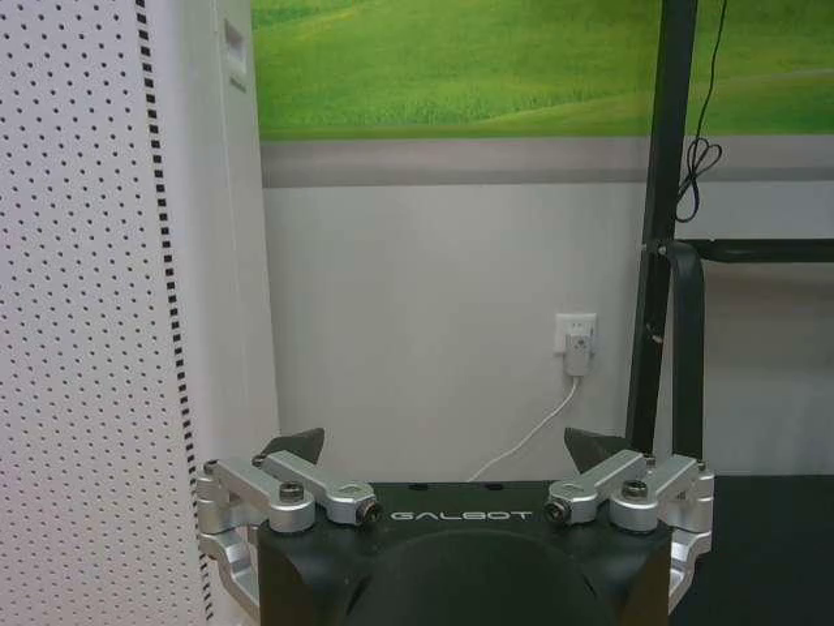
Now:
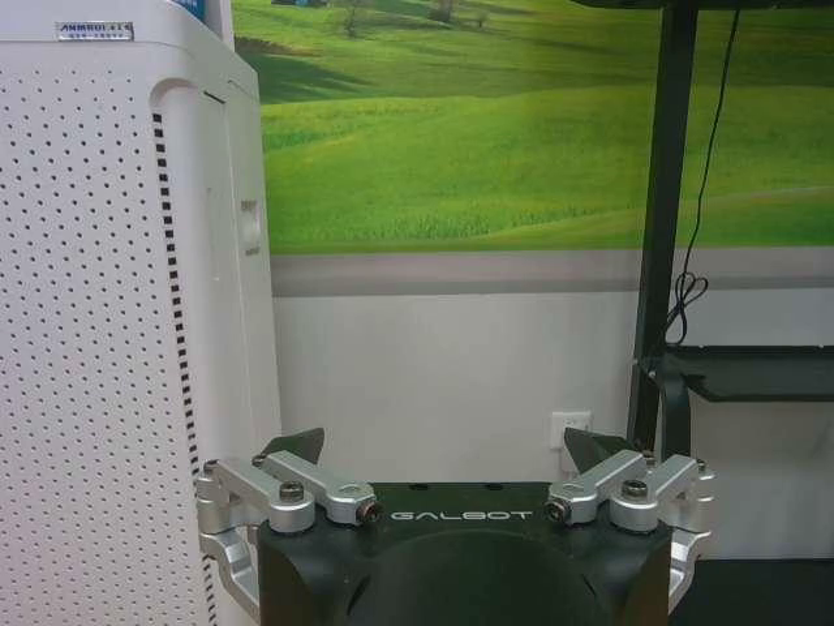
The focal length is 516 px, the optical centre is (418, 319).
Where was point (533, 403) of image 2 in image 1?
[536, 304]
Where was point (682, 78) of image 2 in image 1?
out of view
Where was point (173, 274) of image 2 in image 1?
[147, 53]
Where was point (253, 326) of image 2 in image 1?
[239, 166]
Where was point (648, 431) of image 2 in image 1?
[657, 319]
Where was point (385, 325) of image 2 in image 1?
[381, 218]
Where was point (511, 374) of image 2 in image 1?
[513, 273]
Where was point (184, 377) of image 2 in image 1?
[159, 175]
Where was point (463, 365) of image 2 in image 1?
[462, 262]
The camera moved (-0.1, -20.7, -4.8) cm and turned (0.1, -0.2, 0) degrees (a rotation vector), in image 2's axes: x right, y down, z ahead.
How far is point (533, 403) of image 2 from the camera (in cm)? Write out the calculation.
Match in image 1: (536, 304)
Lens distortion: small
Without the rotation = (536, 304) rotated by (-0.1, 0.2, 0) degrees = (538, 305)
Shift in y = 305 - 403 = -98 px
Pixels from centre = 305 - 319 = -14 px
Depth = (focal length * move down - pixels from centre * move ahead) / shift = (516 * (-20.7) - (-14) * (-4.8)) / (-98) = (-10681.2 - 67.2) / (-98) = -10748.4 / (-98) = 109.7 cm
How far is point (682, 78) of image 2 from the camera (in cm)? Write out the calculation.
Match in image 1: out of view, so can't triangulate
Depth by eye: about 83.3 cm
